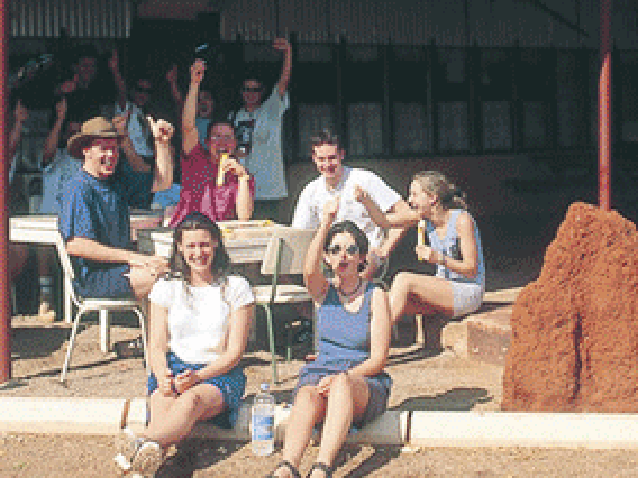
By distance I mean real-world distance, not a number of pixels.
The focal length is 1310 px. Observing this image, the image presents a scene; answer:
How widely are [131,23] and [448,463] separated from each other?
6.80m

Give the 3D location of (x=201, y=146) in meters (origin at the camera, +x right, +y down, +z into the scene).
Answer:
(-0.87, -0.68, 9.72)

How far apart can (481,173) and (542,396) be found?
8.36 meters

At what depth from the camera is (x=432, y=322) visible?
29.2ft

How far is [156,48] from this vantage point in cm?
1228

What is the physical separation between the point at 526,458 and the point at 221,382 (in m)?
1.54

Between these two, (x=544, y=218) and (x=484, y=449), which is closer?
(x=484, y=449)

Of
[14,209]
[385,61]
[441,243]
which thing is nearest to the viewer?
[441,243]

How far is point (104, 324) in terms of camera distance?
8656 millimetres

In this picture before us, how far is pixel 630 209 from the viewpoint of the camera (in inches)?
632

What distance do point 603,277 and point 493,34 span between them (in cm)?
820

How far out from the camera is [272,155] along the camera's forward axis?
11174 mm

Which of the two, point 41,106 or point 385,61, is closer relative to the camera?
point 41,106

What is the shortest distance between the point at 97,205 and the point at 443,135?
7.28 m

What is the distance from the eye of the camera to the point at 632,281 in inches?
273

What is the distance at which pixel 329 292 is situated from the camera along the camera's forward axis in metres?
6.62

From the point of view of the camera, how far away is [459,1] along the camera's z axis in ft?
46.9

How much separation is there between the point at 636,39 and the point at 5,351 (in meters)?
10.7

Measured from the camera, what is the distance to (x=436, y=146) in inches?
579

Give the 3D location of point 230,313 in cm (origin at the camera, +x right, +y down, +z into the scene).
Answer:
(-43, 35, 643)

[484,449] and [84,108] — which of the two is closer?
[484,449]

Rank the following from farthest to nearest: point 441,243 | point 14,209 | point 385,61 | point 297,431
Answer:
point 385,61 → point 14,209 → point 441,243 → point 297,431

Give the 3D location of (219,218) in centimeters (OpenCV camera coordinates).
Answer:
(-70, -15, 923)
